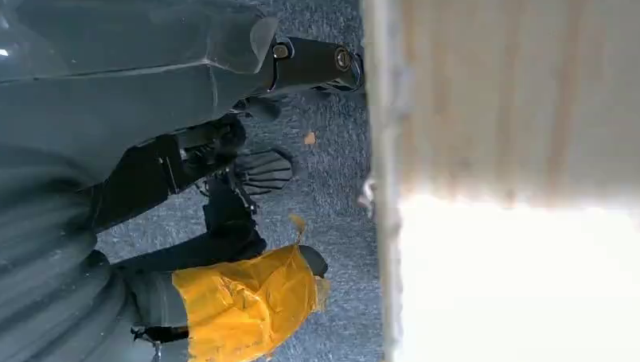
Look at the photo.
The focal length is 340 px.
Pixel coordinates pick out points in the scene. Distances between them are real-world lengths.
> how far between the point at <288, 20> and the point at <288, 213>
12.7 inches
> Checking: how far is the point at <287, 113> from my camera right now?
22.7 inches
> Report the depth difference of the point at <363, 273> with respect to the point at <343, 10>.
5.8 inches
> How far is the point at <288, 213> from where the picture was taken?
25.0 inches
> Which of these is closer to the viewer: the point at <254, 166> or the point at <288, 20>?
the point at <288, 20>
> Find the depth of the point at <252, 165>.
23.9 inches
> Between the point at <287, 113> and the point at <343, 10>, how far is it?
7.0 inches
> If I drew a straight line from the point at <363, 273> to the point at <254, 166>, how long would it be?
11.4 inches
